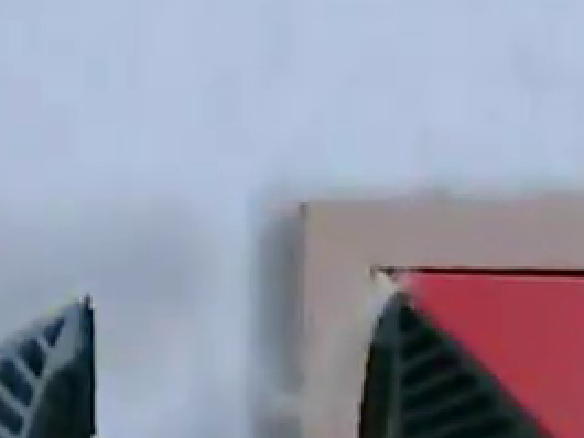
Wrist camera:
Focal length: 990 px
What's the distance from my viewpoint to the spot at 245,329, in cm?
About 15.4 cm from the camera.
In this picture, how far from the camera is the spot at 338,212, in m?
The spot at 338,212 sits about 0.148 m away.
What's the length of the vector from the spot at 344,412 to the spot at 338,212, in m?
Straight line: 0.029 m.
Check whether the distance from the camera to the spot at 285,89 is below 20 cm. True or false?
True
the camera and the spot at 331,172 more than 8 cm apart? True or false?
True
